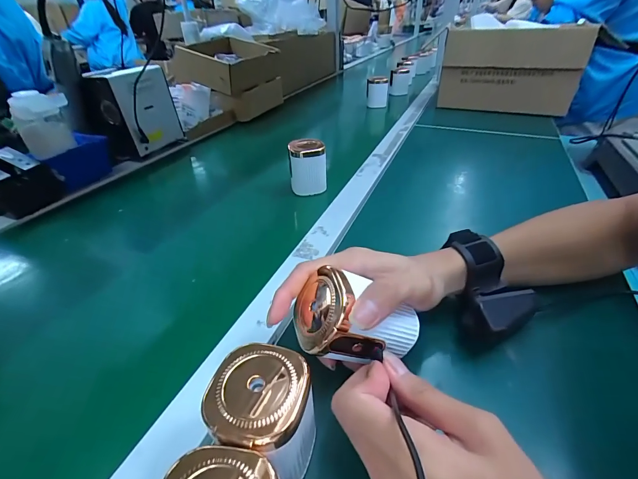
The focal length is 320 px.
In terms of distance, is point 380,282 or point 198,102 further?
point 198,102

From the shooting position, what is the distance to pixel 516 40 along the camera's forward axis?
2.337ft

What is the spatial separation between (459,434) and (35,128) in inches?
25.82

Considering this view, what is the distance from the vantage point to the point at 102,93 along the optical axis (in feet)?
1.80

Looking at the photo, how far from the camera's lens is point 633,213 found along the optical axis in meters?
0.30

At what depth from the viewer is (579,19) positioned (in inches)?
29.90

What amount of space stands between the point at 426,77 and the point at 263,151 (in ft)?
2.95

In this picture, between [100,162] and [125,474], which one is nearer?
[125,474]

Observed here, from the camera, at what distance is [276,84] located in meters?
0.89

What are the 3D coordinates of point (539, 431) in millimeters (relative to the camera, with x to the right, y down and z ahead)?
(165, 143, 236)

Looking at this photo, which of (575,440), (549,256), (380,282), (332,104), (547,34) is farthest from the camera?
(332,104)

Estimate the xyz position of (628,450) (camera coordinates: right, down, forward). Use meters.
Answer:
(0.211, 0.143, 0.216)

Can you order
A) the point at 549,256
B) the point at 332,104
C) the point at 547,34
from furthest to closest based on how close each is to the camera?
the point at 332,104 → the point at 547,34 → the point at 549,256

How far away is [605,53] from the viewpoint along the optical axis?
85.7 cm

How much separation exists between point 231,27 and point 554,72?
0.82 metres

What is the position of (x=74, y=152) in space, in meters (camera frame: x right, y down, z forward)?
(-0.386, -0.138, 0.501)

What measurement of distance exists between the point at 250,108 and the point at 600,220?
2.516ft

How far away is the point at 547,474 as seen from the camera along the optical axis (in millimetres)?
218

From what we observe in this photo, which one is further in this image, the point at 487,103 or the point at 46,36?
the point at 487,103

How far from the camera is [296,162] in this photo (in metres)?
0.47

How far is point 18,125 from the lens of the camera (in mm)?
473

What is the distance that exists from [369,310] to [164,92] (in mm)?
650

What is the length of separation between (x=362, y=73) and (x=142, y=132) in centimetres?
128.9
